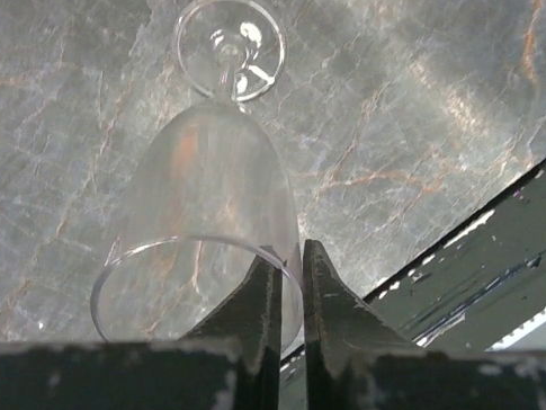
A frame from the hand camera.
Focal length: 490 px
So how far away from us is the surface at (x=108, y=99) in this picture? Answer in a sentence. Relative to the camera, the surface at (x=108, y=99) sits at a depth of 31.0 centimetres.
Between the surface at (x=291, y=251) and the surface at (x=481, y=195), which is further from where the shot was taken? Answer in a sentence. In this photo, of the surface at (x=481, y=195) and the surface at (x=291, y=251), the more distant one is the surface at (x=481, y=195).
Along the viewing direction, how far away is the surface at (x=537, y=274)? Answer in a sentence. Measured from the camera, the surface at (x=537, y=274) is 38.0 centimetres away.
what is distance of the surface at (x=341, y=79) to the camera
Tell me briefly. The surface at (x=341, y=79) sits 30.9 centimetres from the camera.
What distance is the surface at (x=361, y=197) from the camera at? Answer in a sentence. The picture puts the surface at (x=361, y=197) at a depth of 34.7 centimetres.
